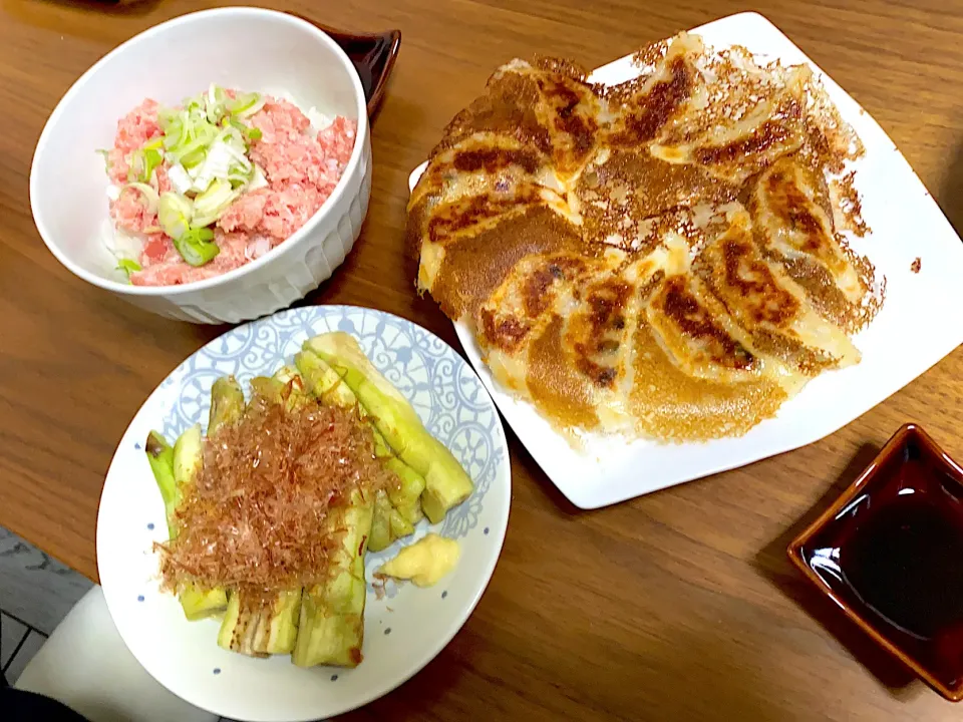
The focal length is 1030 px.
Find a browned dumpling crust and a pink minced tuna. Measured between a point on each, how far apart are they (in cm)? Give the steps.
Browned dumpling crust: at (648, 238), depth ≈ 45.8 cm
Pink minced tuna: at (250, 213), depth ≈ 42.8 cm
Difference across the image ≈ 17.1 cm
Depth difference = 45.8 − 42.8 = 3.0 cm
Straight-line distance = √(difference across the image² + depth difference²) = √(17.1² + 3.0²) = 17.4 cm
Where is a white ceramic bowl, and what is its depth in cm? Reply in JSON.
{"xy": [175, 80], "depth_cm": 47.9}
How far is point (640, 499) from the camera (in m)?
0.42
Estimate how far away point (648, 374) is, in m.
0.43
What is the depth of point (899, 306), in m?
0.43
